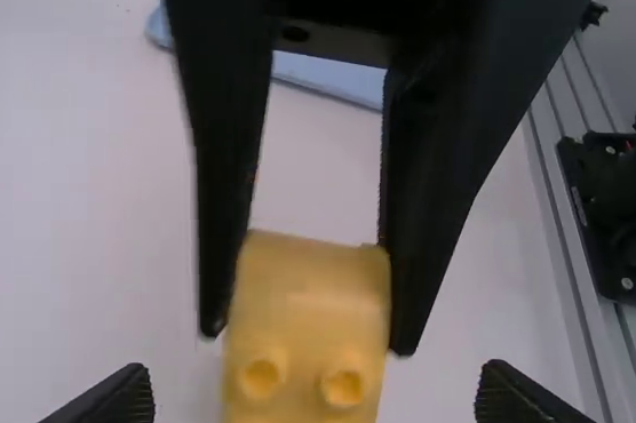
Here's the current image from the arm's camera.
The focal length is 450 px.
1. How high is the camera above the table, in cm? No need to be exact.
31
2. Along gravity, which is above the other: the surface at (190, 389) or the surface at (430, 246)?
surface at (430, 246)
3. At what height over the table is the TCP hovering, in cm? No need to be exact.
21
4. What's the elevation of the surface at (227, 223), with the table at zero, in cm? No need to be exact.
24
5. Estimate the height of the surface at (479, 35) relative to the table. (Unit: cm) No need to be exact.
28
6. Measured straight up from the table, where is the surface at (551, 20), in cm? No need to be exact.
28
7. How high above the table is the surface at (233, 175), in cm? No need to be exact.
25
